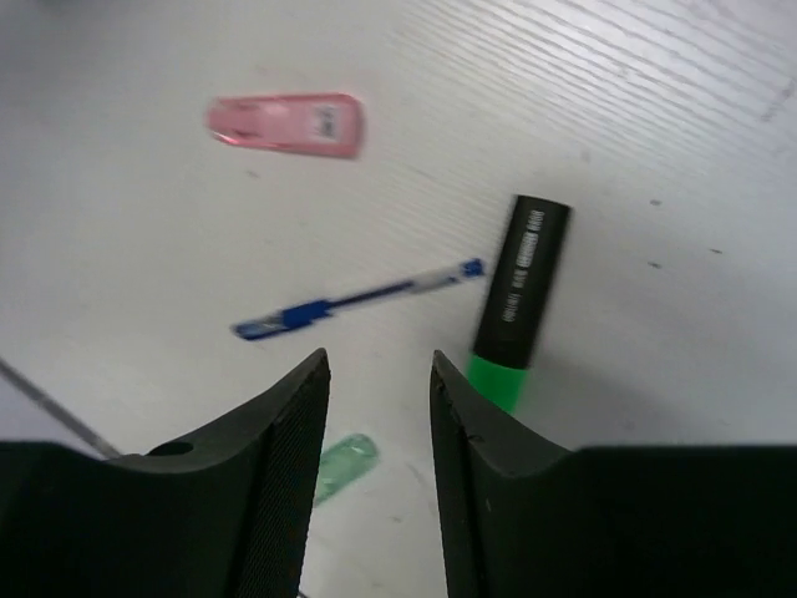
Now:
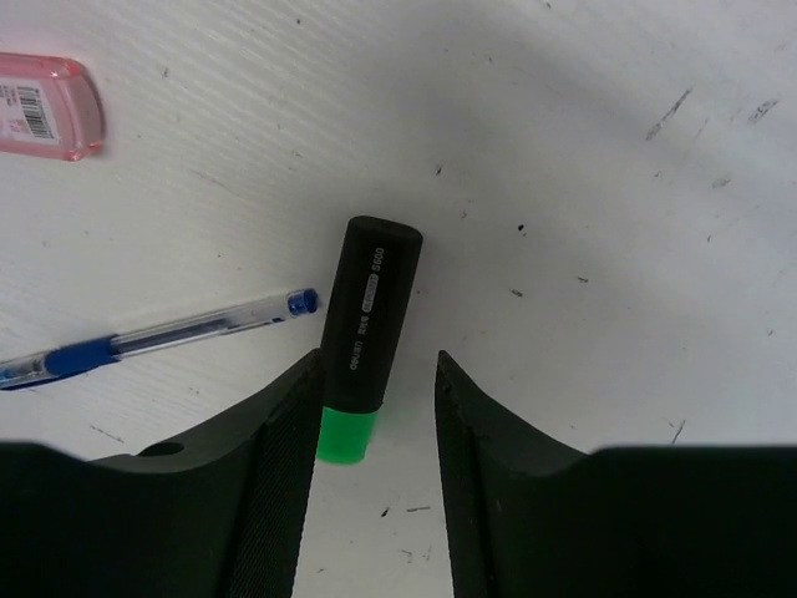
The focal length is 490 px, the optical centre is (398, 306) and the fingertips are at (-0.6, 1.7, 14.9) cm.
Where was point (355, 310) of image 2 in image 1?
[511, 267]
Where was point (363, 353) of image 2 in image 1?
[520, 306]
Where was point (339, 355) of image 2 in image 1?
[490, 309]
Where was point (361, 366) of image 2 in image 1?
[518, 319]
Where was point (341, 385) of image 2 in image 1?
[492, 336]
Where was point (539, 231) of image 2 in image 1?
[670, 205]
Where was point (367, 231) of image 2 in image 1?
[528, 202]
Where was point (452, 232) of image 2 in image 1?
[596, 207]
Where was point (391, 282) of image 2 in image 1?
[545, 244]
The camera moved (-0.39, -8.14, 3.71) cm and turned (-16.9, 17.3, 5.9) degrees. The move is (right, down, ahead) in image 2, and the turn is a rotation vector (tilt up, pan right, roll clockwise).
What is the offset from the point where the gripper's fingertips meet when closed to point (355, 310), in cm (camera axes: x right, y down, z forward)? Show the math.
Same point in image 1: (511, 267)
Lens distortion: small
Corrected for the turn = (511, 267) rotated by (16.9, -17.3, -5.9) degrees = (350, 111)
Shift in y = 111 - 310 = -199 px
Pixels from centre = 111 - 306 = -195 px
Depth = (focal length * move down - pixels from centre * move ahead) / shift = (490 * (-8.14) - (-195) * 3.71) / (-199) = (-3988.6 - (-723.45)) / (-199) = -3265.15 / (-199) = 16.4 cm
Right of the camera = (x - centre x) * depth / focal length = (355 - 398) * 16.4 / 490 = -1.4 cm
Down from the camera = (y - centre y) * depth / focal length = (310 - 306) * 16.4 / 490 = 0.1 cm
From the fingertips = (right, down, depth) - fingertips = (-1.4, 0.1, 16.4) - (-0.6, 1.7, 14.9) = (-0.8, -1.6, 1.5) cm
Between the fingers? no
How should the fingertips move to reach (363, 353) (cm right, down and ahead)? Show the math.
Same point in image 1: (520, 306)
Lens distortion: small
Corrected for the turn = (520, 306) rotated by (16.9, -17.3, -5.9) degrees = (363, 153)
Shift in y = 153 - 353 = -200 px
Pixels from centre = 153 - 306 = -153 px
Depth = (focal length * move down - pixels from centre * move ahead) / shift = (490 * (-8.14) - (-153) * 3.71) / (-200) = (-3988.6 - (-567.63)) / (-200) = -3420.97 / (-200) = 17.1 cm
Right of the camera = (x - centre x) * depth / focal length = (363 - 398) * 17.1 / 490 = -1.2 cm
Down from the camera = (y - centre y) * depth / focal length = (353 - 306) * 17.1 / 490 = 1.6 cm
From the fingertips = (right, down, depth) - fingertips = (-1.2, 1.6, 17.1) - (-0.6, 1.7, 14.9) = (-0.6, -0.1, 2.2) cm
Between the fingers? maybe
